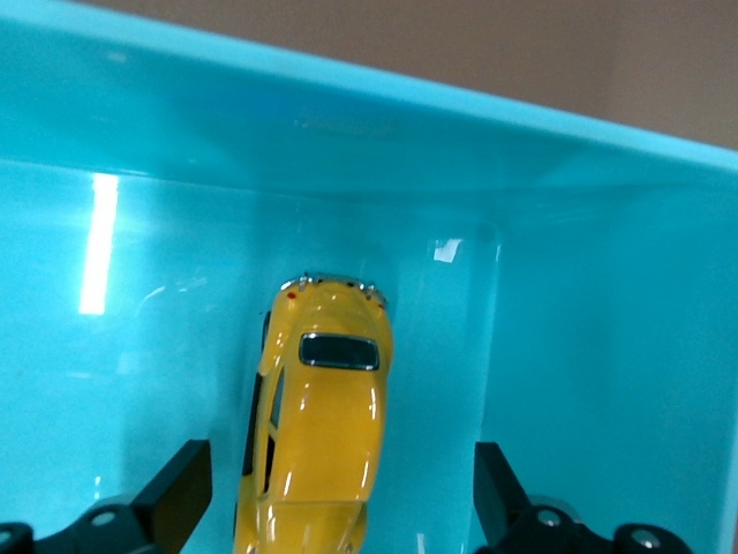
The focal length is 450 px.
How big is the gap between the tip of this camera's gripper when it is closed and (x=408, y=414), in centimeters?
3.3

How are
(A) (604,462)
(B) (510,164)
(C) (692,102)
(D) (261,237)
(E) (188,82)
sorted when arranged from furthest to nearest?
(C) (692,102) > (D) (261,237) > (A) (604,462) > (B) (510,164) > (E) (188,82)

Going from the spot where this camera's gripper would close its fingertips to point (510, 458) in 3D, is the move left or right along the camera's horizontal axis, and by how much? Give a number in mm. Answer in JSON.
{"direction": "right", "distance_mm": 64}

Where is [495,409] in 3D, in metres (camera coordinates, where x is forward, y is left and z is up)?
(0.184, -0.051, -0.052)

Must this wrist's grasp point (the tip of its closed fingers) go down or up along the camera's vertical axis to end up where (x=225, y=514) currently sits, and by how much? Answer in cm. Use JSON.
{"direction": "down", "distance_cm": 2.5}

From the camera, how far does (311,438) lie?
0.137 meters

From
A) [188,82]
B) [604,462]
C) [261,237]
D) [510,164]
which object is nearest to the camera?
[188,82]

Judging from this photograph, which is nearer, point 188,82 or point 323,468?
point 188,82

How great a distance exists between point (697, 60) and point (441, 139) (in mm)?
204

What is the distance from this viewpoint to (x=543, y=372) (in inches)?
6.31

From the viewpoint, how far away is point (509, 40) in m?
0.187

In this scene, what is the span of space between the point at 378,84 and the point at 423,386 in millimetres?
134

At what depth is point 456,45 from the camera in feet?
0.593

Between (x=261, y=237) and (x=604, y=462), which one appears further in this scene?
(x=261, y=237)

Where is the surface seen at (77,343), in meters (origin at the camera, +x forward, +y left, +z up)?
(0.149, 0.099, -0.021)

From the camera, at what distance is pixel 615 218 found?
0.138 meters

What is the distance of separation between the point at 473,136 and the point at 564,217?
7.7 centimetres

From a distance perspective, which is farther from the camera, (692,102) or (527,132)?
(692,102)

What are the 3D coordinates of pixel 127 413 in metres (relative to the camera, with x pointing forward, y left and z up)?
(0.154, 0.085, -0.046)

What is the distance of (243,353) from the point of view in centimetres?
16.3

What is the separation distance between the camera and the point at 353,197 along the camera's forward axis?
0.528ft

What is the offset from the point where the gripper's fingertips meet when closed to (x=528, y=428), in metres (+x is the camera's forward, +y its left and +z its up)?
(0.001, -0.068, 0.008)

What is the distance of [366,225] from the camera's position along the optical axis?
0.169 meters

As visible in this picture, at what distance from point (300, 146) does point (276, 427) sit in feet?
0.284

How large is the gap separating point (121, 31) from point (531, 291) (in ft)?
0.484

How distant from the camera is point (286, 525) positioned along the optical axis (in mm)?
140
